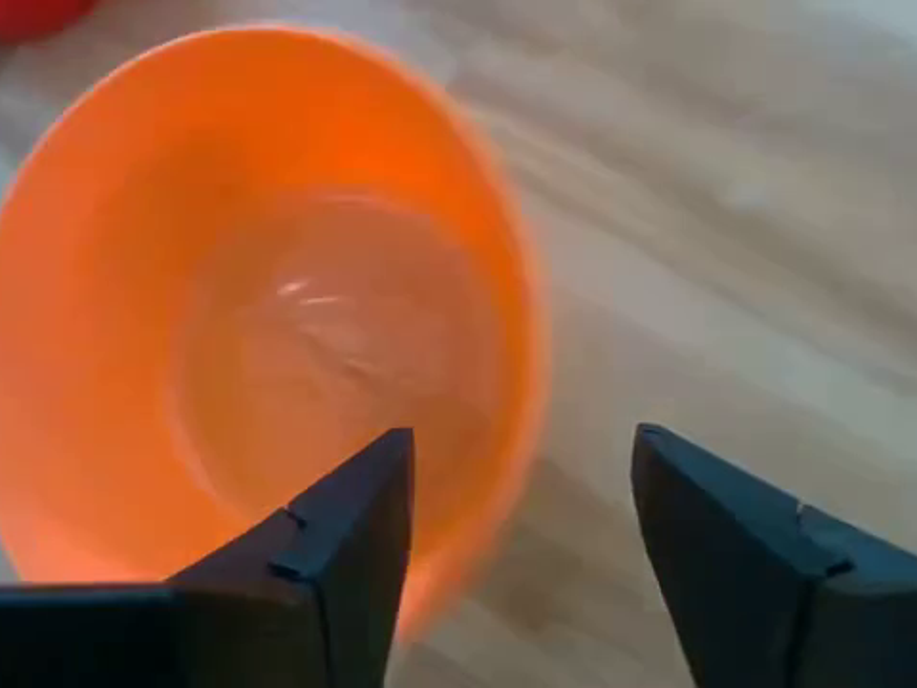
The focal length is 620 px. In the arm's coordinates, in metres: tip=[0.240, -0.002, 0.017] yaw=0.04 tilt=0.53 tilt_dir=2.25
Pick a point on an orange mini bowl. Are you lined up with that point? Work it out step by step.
Orange mini bowl: at (249, 304)
Where the gripper would land: (568, 434)
Error right in the image ≈ -0.068 m
Error up in the image ≈ 0.030 m
Image right, in the arm's axes = (cos(yaw), sin(yaw)) = (cos(0.04), sin(0.04)) = (0.999, 0.040)
Image up, in the arm's axes = (-sin(yaw), cos(yaw)) = (-0.040, 0.999)
Move = error right × image right + error up × image up = -0.068 × (0.999, 0.040) + 0.030 × (-0.040, 0.999) = (-0.069, 0.027) m
New position = tip + move = (0.240, -0.002) + (-0.069, 0.027) = (0.171, 0.025) m
Distance to move = √((-0.069)² + 0.027²) = 0.074 m
Lined up (within 0.02 m)? 0.074 ≥ 0.02, so no
